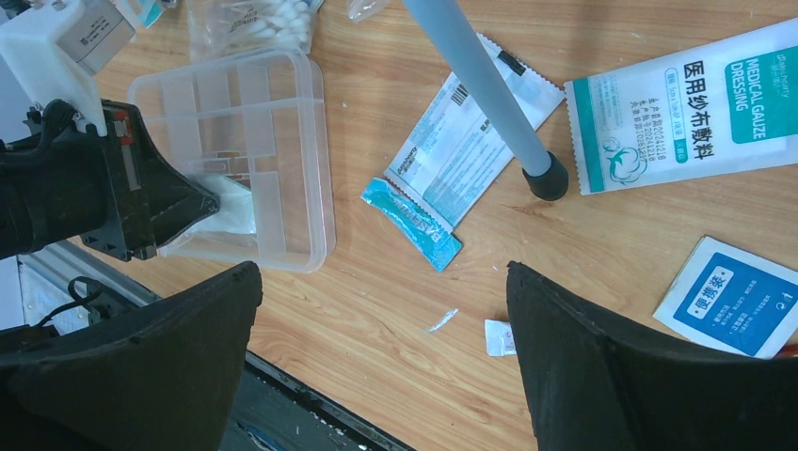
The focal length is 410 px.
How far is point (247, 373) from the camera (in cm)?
38.7
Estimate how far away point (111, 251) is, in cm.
25.8
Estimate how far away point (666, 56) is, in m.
0.185
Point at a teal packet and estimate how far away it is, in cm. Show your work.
Location: (436, 243)
Opposite edges: (371, 181), (452, 259)
Span in pixels = sqrt((452 - 371)^2 + (259 - 181)^2) = 112 px
True span: about 7.4 cm
Distance = focal length * true span / span in pixels = 410 * 7.4 / 112 = 27.1 cm
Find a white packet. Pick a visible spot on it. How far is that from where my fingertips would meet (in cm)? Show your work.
Where the fingertips would meet: pixel (378, 272), depth: about 14.9 cm
White packet: pixel (685, 116), depth: about 18.5 cm
Ahead = object depth - fingertip depth = 18.5 - 14.9 = 3.6 cm
Right of the fingertips: about 14.0 cm
Down from the fingertips: about -6.7 cm
Straight-line distance = sqrt(ahead^2 + right^2 + down^2) = sqrt(3.6^2 + 14.0^2 + (-6.7)^2) = 15.9 cm
